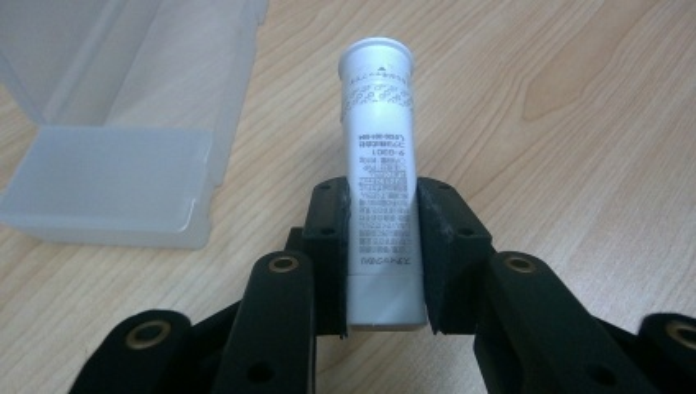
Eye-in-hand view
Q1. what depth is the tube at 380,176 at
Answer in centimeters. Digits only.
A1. 10

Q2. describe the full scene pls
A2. Two black gripper jaws sit on either side of a white tube printed with Japanese text, which appears upside down. At the upper left is an open translucent plastic case, partly cut off by the frame. Everything is over a light wood-grain surface.

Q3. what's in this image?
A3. A black two-jaw gripper around a white cylindrical tube with Japanese text on it, above a wood-grain surface with a translucent plastic case nearby.

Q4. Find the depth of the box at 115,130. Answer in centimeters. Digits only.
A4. 14

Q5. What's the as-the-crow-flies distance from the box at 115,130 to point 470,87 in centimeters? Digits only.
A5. 16

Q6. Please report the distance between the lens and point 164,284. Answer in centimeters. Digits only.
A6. 14

